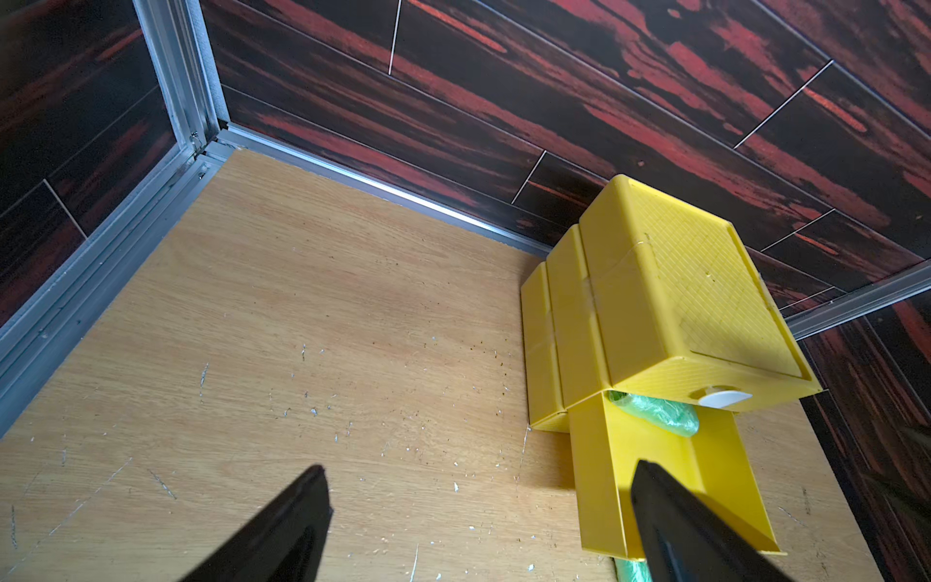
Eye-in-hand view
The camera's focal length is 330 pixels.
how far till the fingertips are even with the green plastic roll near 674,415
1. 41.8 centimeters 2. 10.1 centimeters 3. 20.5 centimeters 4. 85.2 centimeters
3. 20.5 centimeters
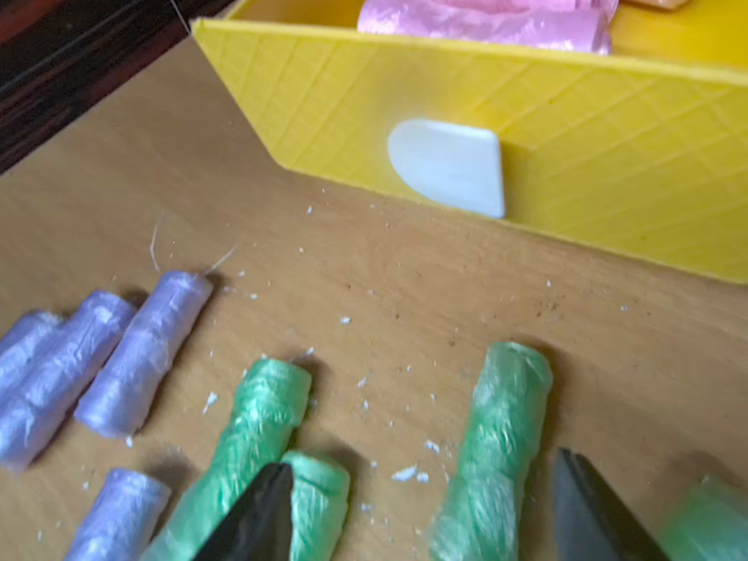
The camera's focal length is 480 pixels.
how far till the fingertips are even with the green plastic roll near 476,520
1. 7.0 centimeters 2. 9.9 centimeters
1. 7.0 centimeters
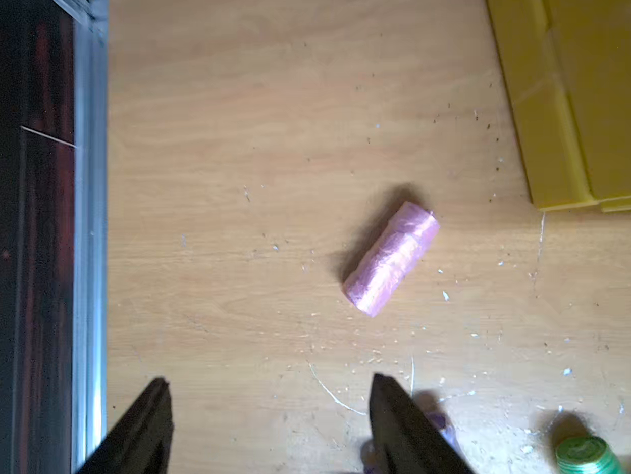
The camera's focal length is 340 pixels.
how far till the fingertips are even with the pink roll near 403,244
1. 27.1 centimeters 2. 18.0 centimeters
2. 18.0 centimeters
